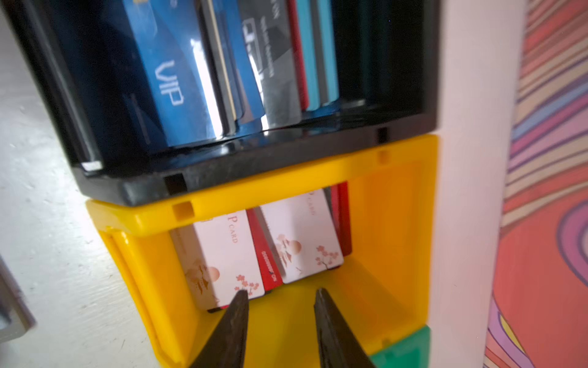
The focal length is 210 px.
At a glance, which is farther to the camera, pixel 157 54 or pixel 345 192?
pixel 345 192

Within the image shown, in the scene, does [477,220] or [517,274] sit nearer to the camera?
[477,220]

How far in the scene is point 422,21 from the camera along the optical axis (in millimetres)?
90

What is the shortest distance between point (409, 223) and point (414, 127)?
0.05m

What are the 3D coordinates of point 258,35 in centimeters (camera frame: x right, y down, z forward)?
(-1.5, -8.1, 12.0)

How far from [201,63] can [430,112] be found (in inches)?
4.81

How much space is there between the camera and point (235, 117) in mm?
128

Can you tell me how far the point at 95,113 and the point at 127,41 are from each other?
0.05 meters

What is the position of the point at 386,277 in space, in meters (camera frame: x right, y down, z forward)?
(0.077, 0.066, 0.154)

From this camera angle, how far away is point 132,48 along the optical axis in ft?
0.37

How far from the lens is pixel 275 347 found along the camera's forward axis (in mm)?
133

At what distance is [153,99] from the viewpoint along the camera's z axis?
0.12 meters

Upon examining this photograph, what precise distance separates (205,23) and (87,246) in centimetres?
15.6

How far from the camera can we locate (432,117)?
0.10m

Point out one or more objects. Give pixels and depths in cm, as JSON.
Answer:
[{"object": "black bin", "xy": [254, 172], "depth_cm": 8.1}, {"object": "yellow bin", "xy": [391, 223], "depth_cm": 13.6}]

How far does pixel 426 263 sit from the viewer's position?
0.12 meters

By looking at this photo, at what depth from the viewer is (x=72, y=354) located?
154 millimetres
